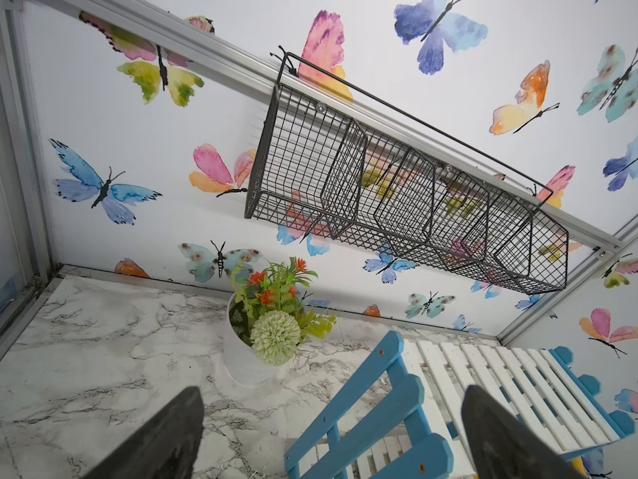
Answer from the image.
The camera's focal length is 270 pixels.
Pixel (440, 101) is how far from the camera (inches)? 16.7 in
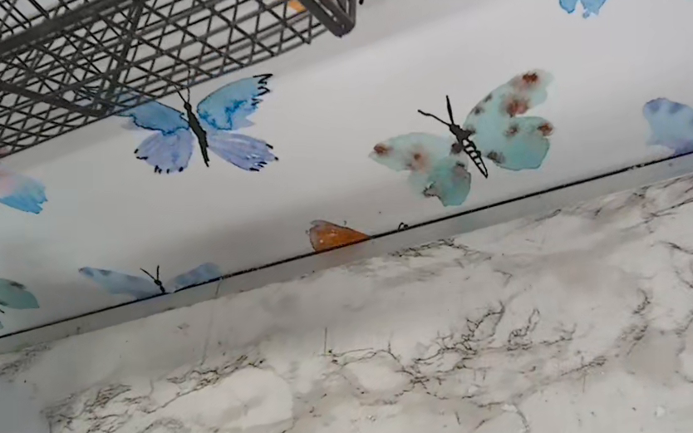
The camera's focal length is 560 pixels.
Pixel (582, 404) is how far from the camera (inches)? 13.5 in
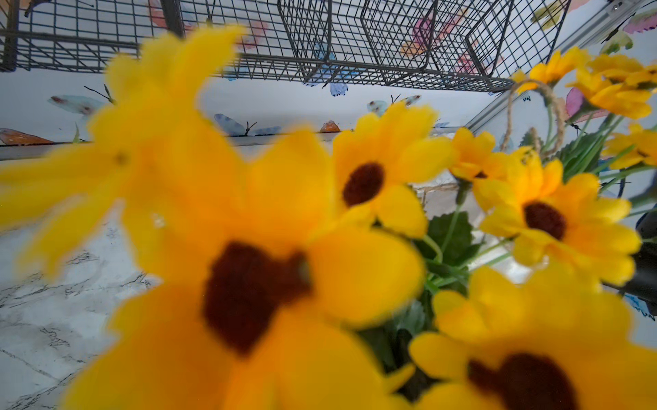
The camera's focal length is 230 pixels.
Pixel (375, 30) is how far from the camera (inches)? 14.1 in
